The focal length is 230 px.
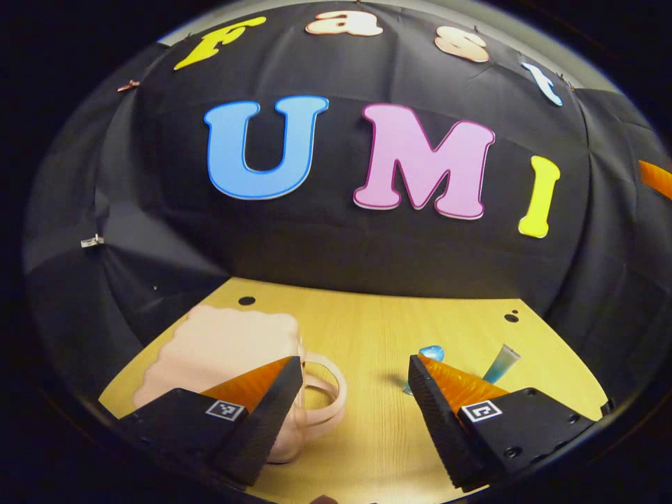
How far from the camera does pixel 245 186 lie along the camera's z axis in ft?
1.690

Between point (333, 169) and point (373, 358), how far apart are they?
48.9 cm

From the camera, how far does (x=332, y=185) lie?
1.697ft

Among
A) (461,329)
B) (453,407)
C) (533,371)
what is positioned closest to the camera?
(453,407)

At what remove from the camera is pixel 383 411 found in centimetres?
29.8

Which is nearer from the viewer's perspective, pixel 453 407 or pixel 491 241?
pixel 453 407

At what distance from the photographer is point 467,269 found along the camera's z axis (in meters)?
0.607

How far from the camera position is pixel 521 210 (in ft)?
1.652

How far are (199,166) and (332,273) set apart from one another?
52.0 cm

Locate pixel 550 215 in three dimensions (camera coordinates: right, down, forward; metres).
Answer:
(0.720, -0.150, 0.497)

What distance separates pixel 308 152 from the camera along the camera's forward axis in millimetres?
477

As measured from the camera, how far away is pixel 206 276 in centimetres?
69.3

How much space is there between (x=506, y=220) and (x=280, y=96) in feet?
2.377

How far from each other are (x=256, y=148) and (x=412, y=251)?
50.7 centimetres

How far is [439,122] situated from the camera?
1.404 ft

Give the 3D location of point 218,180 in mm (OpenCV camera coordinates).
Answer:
(-312, -208, 507)

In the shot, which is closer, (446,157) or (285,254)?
(446,157)

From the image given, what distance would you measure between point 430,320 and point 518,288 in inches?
16.82

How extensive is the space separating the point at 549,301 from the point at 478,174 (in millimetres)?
794

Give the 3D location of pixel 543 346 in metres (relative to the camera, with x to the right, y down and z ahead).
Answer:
(0.585, 0.310, 0.382)

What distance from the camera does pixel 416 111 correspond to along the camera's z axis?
0.422 metres

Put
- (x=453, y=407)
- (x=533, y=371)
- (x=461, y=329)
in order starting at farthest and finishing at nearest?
1. (x=461, y=329)
2. (x=533, y=371)
3. (x=453, y=407)
